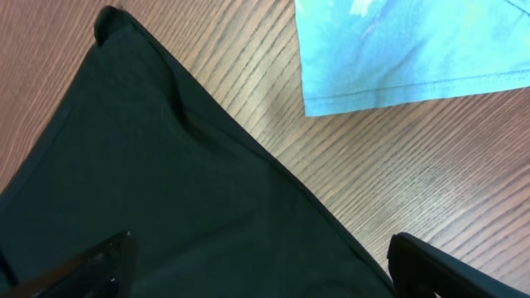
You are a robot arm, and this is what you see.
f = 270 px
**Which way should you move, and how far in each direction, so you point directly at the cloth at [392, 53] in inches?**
4.2 in to the right, 2.0 in up.

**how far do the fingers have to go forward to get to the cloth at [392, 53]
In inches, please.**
6.5 in.

